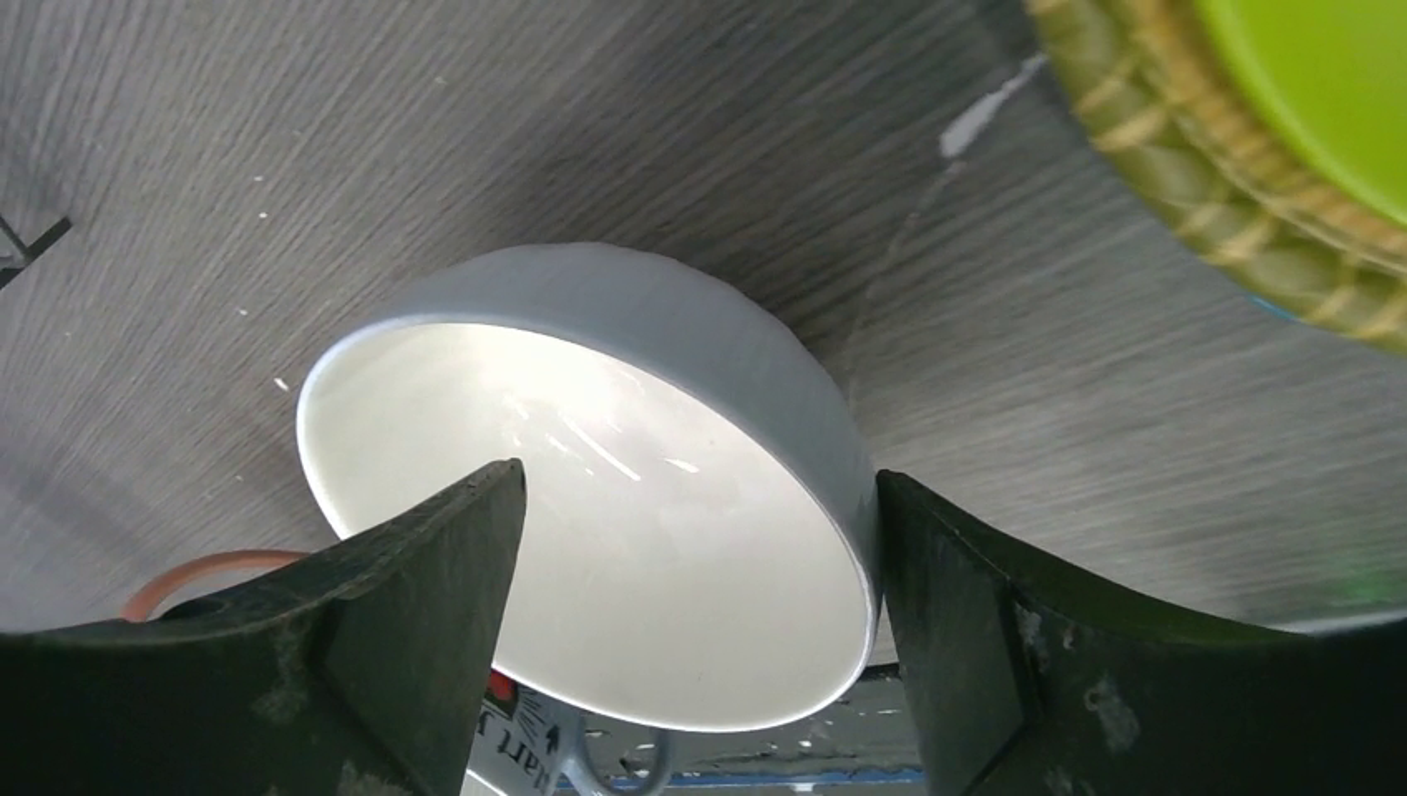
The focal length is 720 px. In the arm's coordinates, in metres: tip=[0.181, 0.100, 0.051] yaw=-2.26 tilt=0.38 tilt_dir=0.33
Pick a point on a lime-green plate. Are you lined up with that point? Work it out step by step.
Lime-green plate: at (1329, 100)
Going straight down, the gripper lands at: (749, 368)
Offset right in the image ≈ 0.076 m
Offset up in the image ≈ 0.082 m
Image right, in the arm's axes = (cos(yaw), sin(yaw)) = (cos(-2.26), sin(-2.26)) = (-0.636, -0.772)
Image up, in the arm's axes = (-sin(yaw), cos(yaw)) = (0.772, -0.636)
Move = offset right · image right + offset up · image up = 0.076 · (-0.636, -0.772) + 0.082 · (0.772, -0.636) = (0.015, -0.111) m
New position = tip + move = (0.181, 0.100) + (0.015, -0.111) = (0.196, -0.011) m
Distance to move = √(0.015² + (-0.111)²) = 0.112 m
Lined up (within 0.02 m)? 0.112 ≥ 0.02, so no
